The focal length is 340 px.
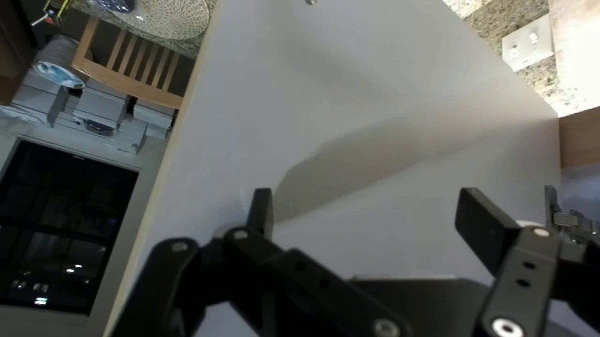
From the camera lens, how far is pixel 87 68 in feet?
4.63

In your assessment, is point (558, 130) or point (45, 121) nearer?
point (558, 130)

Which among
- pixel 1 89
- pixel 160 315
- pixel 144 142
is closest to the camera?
pixel 160 315

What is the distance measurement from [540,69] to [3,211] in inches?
192.70

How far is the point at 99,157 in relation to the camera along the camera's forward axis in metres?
4.17

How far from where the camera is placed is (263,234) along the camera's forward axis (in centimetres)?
12.6

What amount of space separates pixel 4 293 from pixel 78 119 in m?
1.97

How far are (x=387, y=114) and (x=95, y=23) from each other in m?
1.54

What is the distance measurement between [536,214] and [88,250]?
444.7 centimetres

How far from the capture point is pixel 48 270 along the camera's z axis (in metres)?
3.72

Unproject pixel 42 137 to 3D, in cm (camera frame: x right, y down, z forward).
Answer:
(-303.1, -36.6, 401.3)

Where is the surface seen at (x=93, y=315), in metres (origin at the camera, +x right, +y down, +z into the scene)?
(-2.183, 1.537, 3.598)

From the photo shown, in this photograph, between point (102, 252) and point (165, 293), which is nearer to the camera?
point (165, 293)

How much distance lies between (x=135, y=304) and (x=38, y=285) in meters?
4.69

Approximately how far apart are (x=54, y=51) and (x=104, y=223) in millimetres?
1886

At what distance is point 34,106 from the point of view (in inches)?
140.98

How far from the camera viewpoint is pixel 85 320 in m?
3.58

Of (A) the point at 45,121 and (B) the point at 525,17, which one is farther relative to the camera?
(A) the point at 45,121

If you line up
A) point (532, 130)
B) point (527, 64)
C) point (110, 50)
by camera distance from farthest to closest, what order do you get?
point (110, 50)
point (527, 64)
point (532, 130)

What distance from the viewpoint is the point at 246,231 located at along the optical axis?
11.7 centimetres

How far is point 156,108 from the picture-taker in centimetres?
404.1

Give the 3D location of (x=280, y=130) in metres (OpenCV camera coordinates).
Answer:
(-0.011, -0.019, 0.168)

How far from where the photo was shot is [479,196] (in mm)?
147
